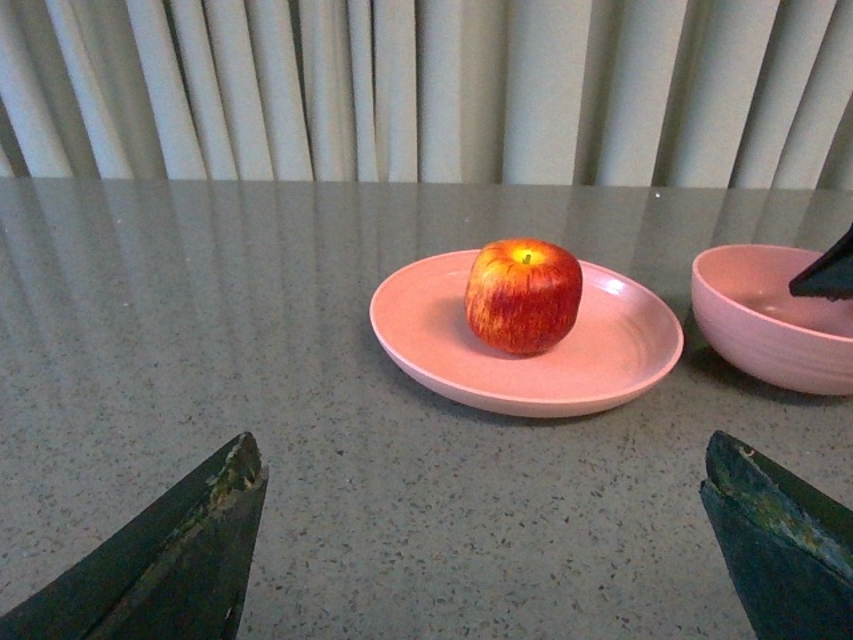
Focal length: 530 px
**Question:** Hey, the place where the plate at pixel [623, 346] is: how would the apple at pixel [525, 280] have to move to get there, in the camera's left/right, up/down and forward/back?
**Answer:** 7.1 centimeters right, 3.8 centimeters down, 4.4 centimeters forward

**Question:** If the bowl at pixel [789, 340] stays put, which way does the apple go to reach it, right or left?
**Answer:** right

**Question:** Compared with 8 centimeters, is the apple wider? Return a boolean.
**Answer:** false

